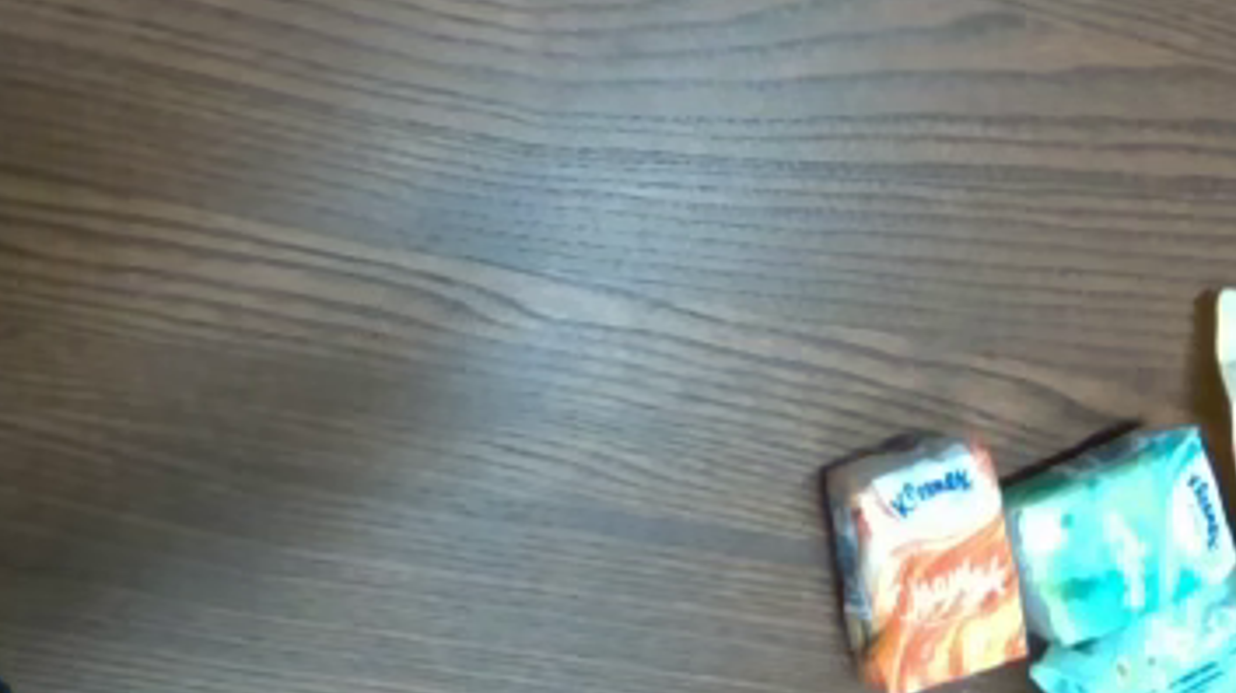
Want the orange packet located at (922, 554) closer to the image centre? Push it from which side, right or left?
Right
Would cropping away the right half of this picture keep the orange packet located at (922, 554) in view?
No
